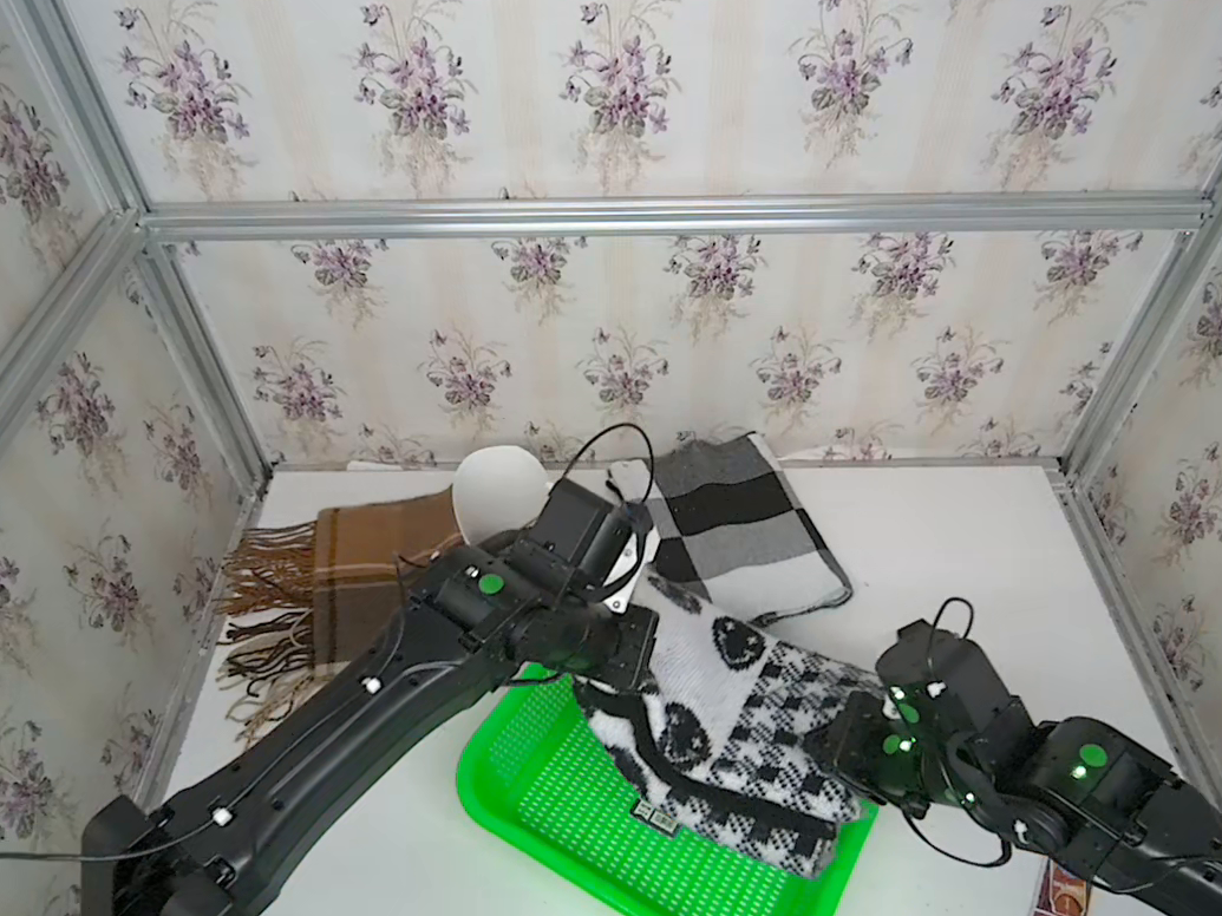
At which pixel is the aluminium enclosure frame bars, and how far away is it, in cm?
(156, 222), 95.5 cm
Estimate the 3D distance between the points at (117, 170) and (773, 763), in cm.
89.3
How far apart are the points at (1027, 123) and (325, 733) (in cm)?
93.0
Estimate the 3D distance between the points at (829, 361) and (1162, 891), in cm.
81.1
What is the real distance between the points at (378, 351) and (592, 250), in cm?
32.0
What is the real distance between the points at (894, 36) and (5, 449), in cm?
91.2
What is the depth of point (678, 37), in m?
0.858
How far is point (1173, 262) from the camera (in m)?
1.020
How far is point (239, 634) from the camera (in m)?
1.048
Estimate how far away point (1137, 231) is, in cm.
101.3
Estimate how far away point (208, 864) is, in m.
0.413
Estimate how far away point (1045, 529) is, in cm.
119.2
